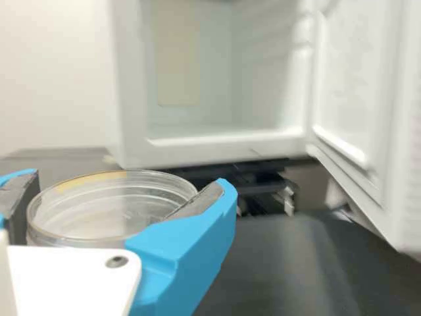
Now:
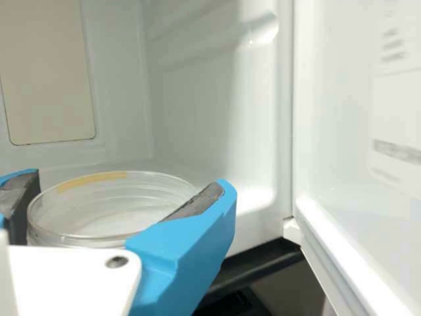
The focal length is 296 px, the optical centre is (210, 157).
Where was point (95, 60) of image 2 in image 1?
[202, 59]
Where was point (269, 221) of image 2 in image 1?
[298, 144]
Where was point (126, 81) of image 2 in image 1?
[218, 72]
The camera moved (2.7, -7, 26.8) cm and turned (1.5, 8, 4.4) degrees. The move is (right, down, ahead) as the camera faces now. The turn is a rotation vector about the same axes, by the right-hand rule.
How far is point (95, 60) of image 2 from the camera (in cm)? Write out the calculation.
In image 1: (202, 59)
Lens distortion: small
Corrected for the turn = (202, 59) rotated by (-1.5, -8, -4.4) degrees = (153, 69)
Disparity in x = 153 - 95 = 58 px
Pixels from centre = 153 - 210 = -57 px
Depth = (focal length × move right - pixels from centre × move ahead) / disparity = (296 × 2.7 - (-57) × 26.8) / 58 = (799.2 - (-1527.6)) / 58 = 2326.8 / 58 = 40.1 cm
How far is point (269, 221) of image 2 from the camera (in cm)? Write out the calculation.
In image 1: (298, 144)
Lens distortion: small
Corrected for the turn = (298, 144) rotated by (-1.5, -8, -4.4) degrees = (254, 147)
Disparity in y = 147 - 221 = -74 px
Pixels from centre = 147 - 157 = -10 px
Depth = (focal length × move down - pixels from centre × move ahead) / disparity = (296 × (-7) - (-10) × 26.8) / (-74) = (-2072 - (-268)) / (-74) = -1804 / (-74) = 24.4 cm
